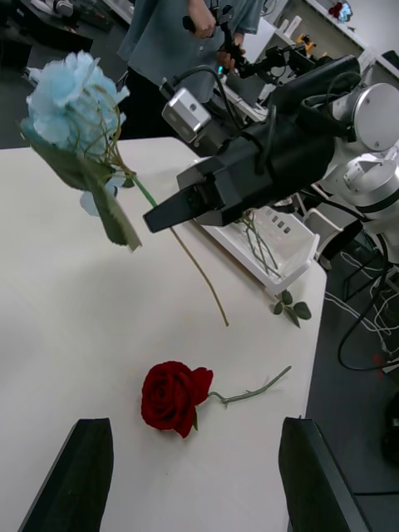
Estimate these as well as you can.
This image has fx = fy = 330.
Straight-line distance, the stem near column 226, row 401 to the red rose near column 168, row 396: 6in.
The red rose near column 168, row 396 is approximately 3in in width.
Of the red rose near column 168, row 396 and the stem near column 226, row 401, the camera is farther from the stem.
